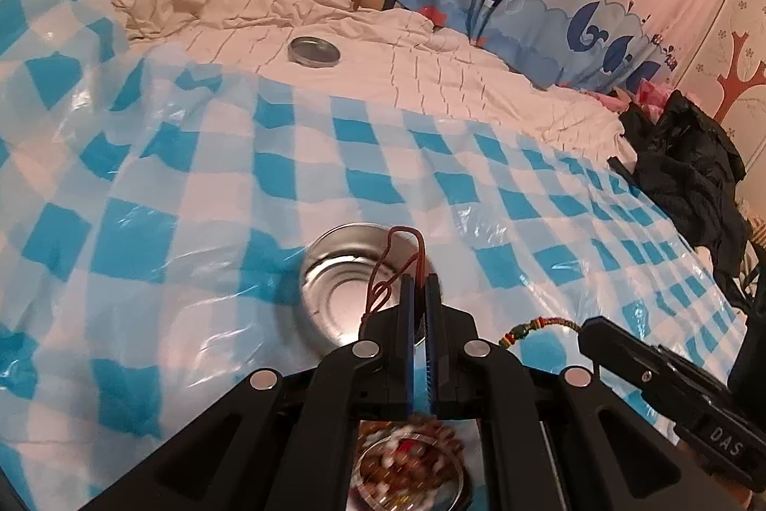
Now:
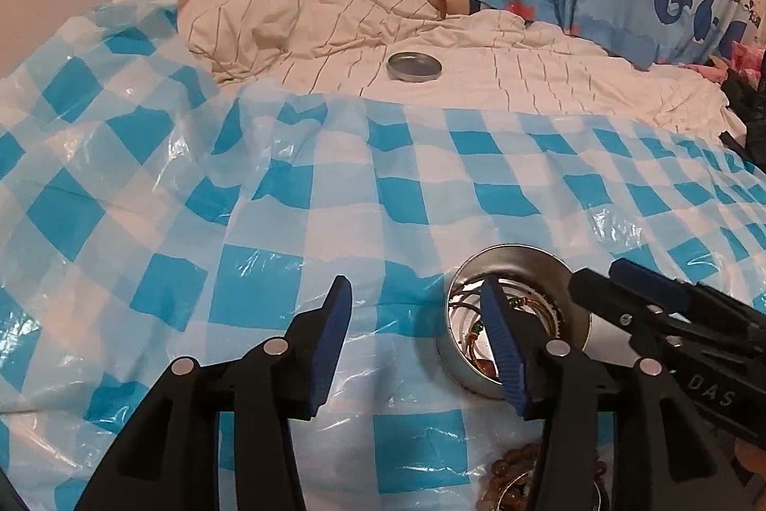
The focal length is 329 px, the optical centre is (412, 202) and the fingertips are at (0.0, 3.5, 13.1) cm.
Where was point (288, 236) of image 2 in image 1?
[167, 196]
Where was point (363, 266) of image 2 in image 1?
[230, 230]
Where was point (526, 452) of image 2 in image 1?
[381, 424]
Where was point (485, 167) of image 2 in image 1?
[360, 155]
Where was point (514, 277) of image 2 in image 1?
[372, 257]
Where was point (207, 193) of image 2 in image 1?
[100, 148]
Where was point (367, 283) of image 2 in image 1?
[231, 246]
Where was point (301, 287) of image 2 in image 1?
[172, 244]
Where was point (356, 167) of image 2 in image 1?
[239, 139]
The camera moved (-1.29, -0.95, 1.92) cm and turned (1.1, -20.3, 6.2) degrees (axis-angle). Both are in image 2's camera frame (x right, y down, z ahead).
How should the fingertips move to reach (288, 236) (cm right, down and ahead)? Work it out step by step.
Same point in image 1: (167, 196)
Lens distortion: too large to triangulate
Depth ≈ 22.2 cm
Right of the camera ≈ -8.9 cm
Down from the camera ≈ 2.4 cm
From the fingertips = (right, down, depth) − fingertips = (-8.9, 2.4, 22.2) − (0.0, 3.5, 13.1) = (-8.9, -1.1, 9.1) cm
Between the fingers? no
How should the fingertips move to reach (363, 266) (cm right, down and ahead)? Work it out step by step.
Same point in image 1: (230, 230)
Lens distortion: too large to triangulate
Depth ≈ 21.5 cm
Right of the camera ≈ -3.3 cm
Down from the camera ≈ 4.3 cm
From the fingertips = (right, down, depth) − fingertips = (-3.3, 4.3, 21.5) − (0.0, 3.5, 13.1) = (-3.3, 0.8, 8.4) cm
Between the fingers? no
